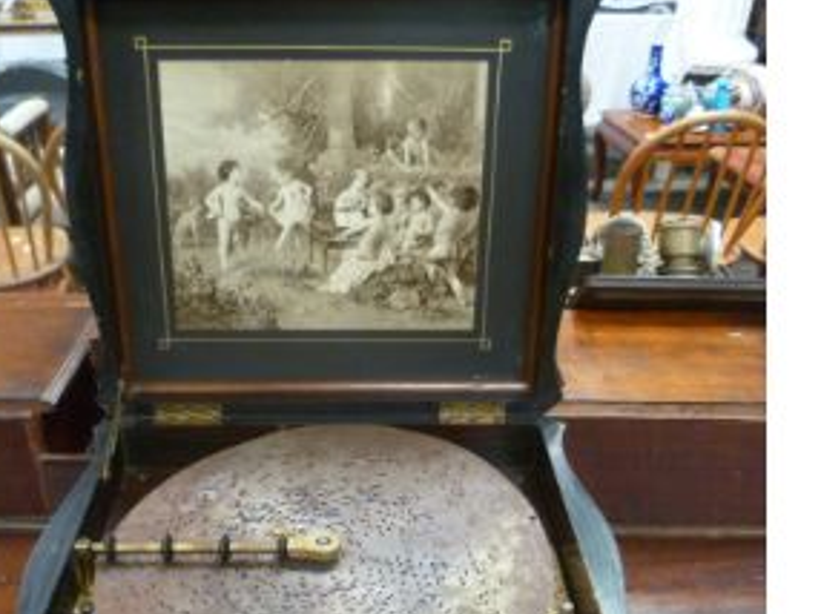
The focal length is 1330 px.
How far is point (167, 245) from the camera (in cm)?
112.8
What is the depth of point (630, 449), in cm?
125.2
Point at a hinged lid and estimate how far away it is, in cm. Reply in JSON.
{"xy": [328, 167], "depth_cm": 111.0}
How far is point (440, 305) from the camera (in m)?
1.16
